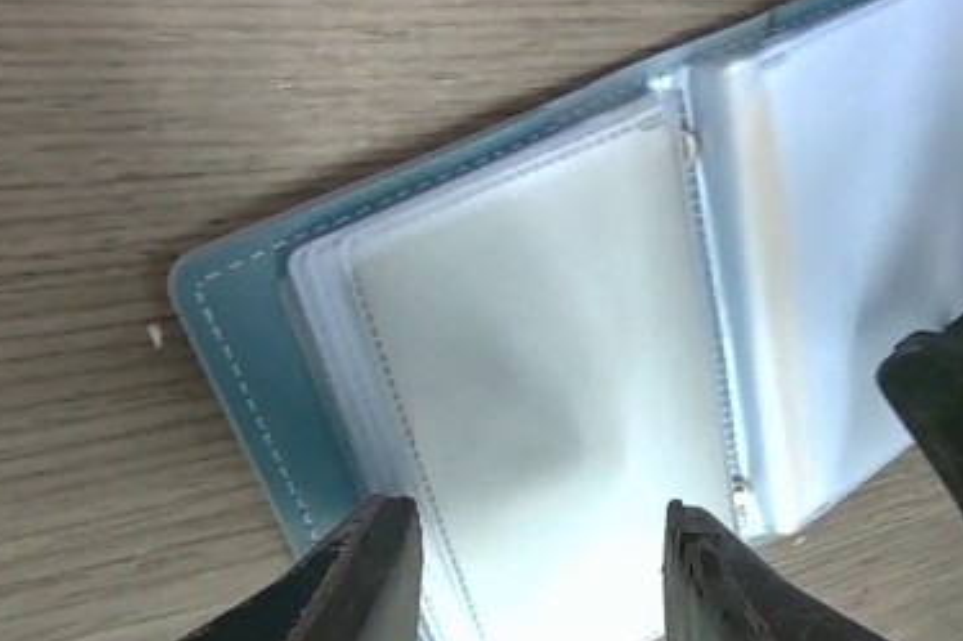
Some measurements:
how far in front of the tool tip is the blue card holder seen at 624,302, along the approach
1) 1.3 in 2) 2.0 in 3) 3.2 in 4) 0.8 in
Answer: 1)
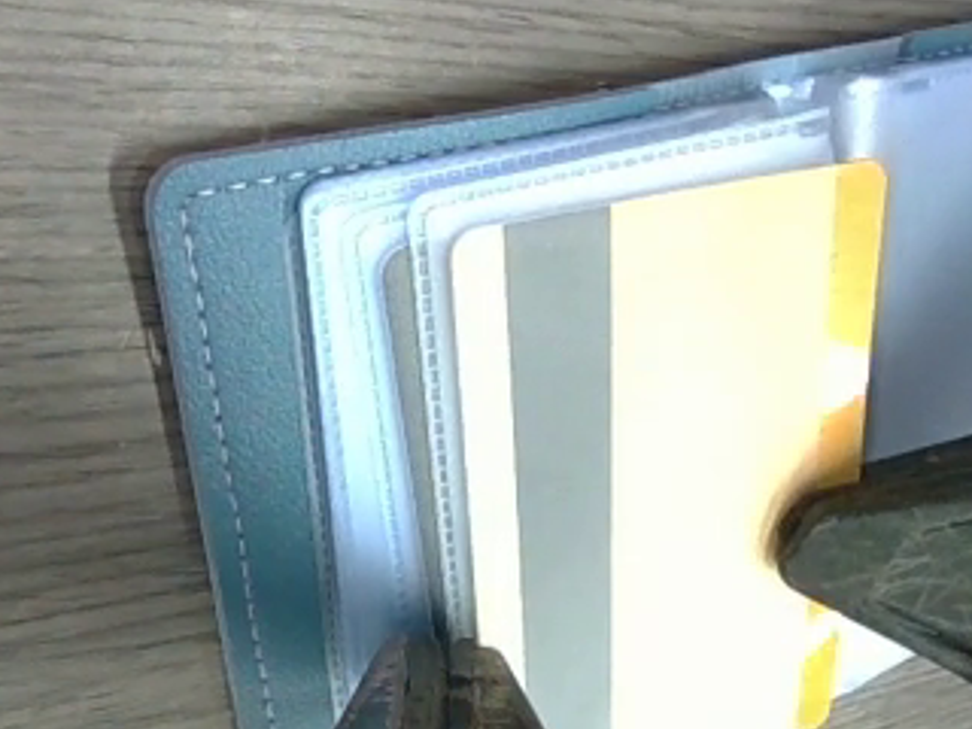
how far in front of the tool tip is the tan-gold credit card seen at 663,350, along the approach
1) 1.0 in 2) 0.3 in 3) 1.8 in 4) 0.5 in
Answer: 1)
